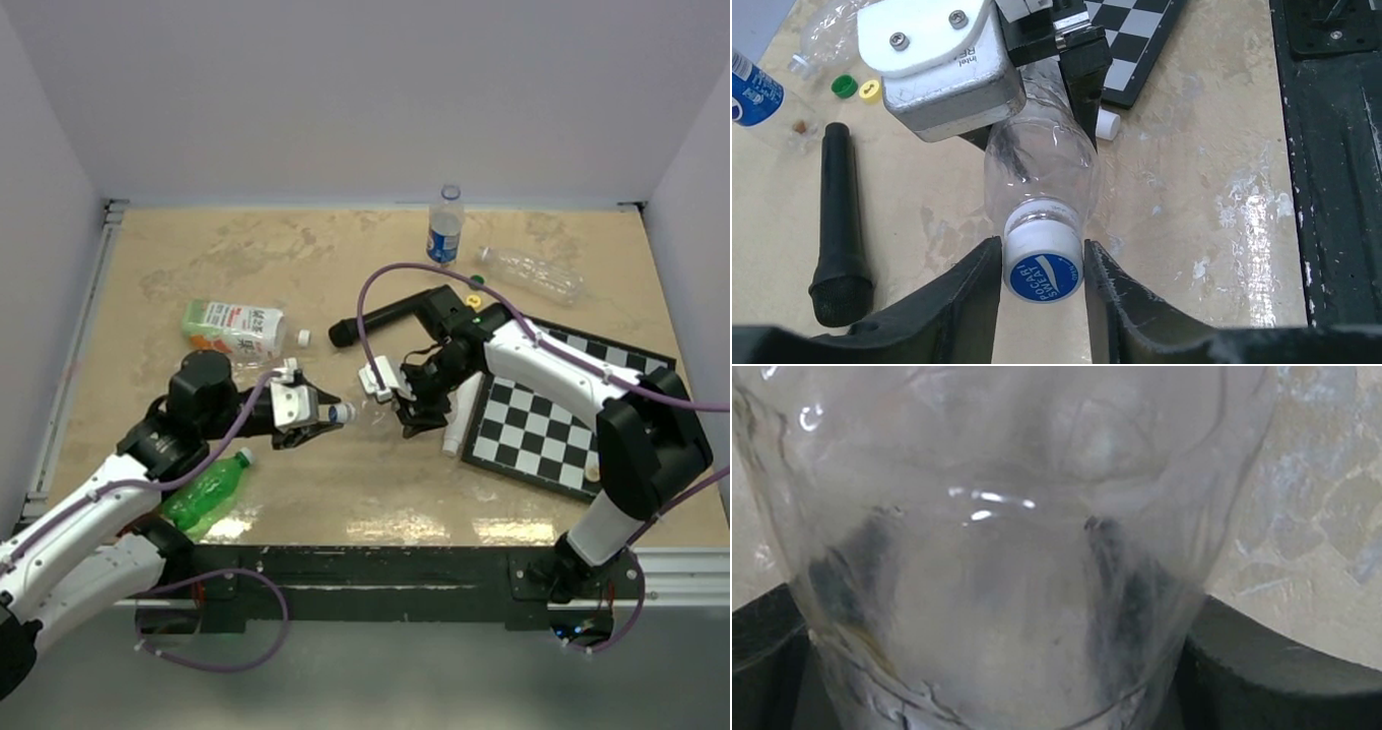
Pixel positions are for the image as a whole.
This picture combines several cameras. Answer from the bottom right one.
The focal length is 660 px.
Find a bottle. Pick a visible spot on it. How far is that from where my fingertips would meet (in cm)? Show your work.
Where the fingertips would meet: at (991, 535), depth ≈ 14.9 cm
Bottle: at (993, 380), depth ≈ 22.8 cm
Forward = object depth − fingertip depth = 22.8 − 14.9 = 7.9 cm
Right of the fingertips ≈ 0.0 cm
Down from the fingertips ≈ -4.4 cm
Straight-line distance = √(forward² + right² + down²) = √(7.9² + 0.0² + (-4.4)²) = 9.0 cm
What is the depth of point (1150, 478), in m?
0.230
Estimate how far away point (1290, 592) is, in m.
0.234
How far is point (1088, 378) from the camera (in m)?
0.227
